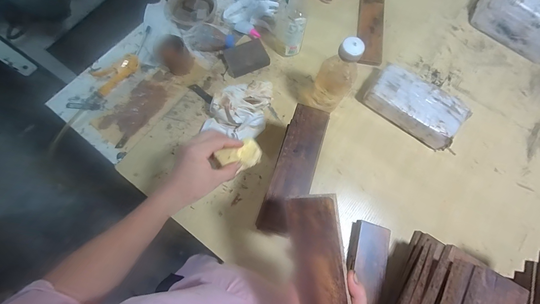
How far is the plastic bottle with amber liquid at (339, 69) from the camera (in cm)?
50.6
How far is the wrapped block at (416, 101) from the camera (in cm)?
58.0
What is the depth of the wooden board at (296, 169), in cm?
41.7
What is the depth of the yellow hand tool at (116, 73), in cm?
63.3
